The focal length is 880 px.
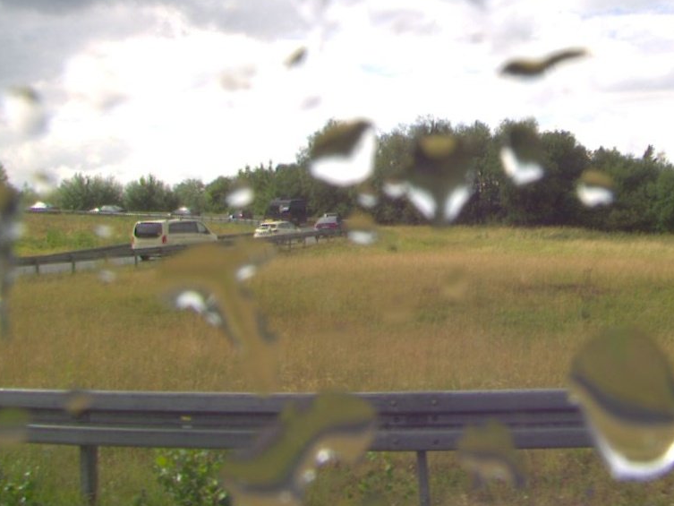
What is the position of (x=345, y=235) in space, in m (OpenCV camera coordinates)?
(0.72, -1.15, 59.73)

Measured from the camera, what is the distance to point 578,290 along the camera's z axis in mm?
27632

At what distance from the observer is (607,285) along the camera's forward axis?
28.6m

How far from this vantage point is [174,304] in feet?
82.3

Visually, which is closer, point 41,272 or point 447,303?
point 447,303

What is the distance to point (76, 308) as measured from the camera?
23607 mm

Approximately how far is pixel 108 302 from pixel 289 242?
24.9 m

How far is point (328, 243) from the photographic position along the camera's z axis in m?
54.6

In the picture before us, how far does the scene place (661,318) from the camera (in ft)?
73.6

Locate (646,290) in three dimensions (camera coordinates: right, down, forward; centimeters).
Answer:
(1001, 118, 2738)

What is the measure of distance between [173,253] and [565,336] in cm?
2303

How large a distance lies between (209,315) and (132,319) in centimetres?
207

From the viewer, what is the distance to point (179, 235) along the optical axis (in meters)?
43.2

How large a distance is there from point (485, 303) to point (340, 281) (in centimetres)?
574

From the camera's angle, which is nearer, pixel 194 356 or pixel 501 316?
pixel 194 356

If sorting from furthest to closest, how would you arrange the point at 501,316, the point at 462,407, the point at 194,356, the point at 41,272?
1. the point at 41,272
2. the point at 501,316
3. the point at 194,356
4. the point at 462,407

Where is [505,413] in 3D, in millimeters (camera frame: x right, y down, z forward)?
(1746, 1593, 8928)

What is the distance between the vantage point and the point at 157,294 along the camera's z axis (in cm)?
2699

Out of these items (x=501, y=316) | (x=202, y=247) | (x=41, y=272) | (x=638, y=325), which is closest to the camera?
(x=638, y=325)

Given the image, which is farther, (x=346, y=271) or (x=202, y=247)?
(x=202, y=247)

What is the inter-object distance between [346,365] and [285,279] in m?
17.3

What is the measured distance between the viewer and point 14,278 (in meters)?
30.5

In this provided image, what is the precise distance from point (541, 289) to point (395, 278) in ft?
17.5
